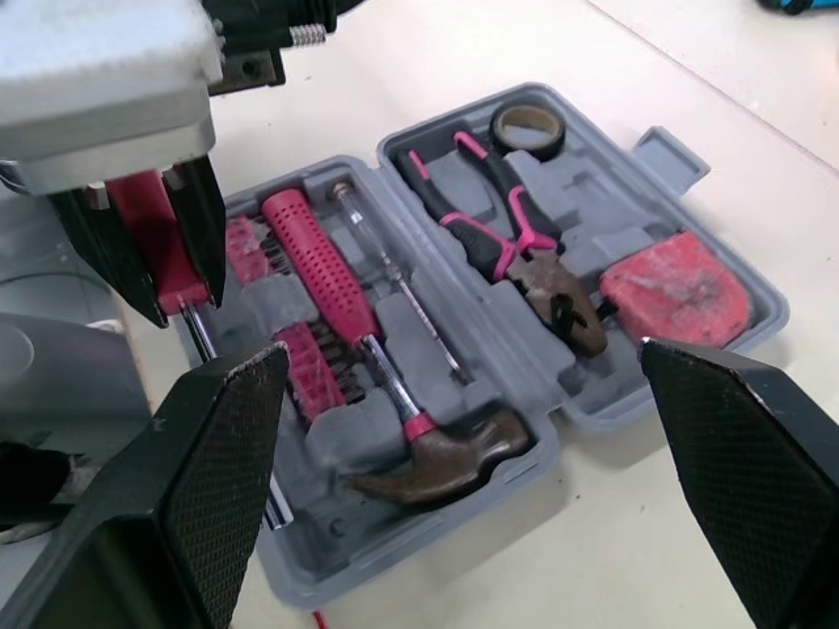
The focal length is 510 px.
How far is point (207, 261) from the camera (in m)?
0.18
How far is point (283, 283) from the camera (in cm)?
24.9
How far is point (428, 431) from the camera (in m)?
0.21
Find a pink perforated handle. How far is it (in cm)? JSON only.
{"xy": [333, 287], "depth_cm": 24.3}
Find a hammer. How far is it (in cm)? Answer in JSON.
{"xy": [450, 468], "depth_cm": 19.8}
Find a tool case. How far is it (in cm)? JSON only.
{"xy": [610, 197], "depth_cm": 27.4}
